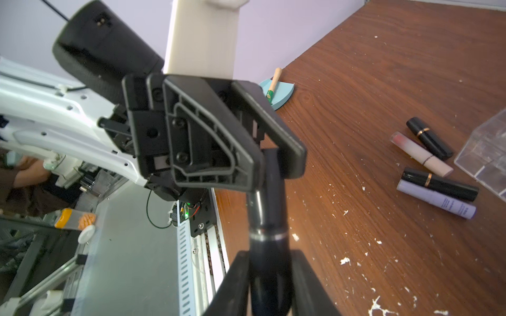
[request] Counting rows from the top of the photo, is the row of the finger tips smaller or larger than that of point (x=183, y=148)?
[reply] Larger
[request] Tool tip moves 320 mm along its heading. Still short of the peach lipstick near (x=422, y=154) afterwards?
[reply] No
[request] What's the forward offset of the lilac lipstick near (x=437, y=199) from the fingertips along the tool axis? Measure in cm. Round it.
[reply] ~13 cm
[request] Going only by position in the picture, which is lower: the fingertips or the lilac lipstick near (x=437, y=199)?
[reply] The fingertips
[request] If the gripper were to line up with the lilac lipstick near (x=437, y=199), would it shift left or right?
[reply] Right
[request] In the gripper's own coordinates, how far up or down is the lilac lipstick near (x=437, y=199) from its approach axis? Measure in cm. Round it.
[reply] 7 cm down
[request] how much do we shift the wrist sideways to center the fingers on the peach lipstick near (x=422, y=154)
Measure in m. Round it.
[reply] 0.25 m to the right
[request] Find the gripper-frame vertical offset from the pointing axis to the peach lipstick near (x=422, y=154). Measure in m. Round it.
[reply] 0.03 m down
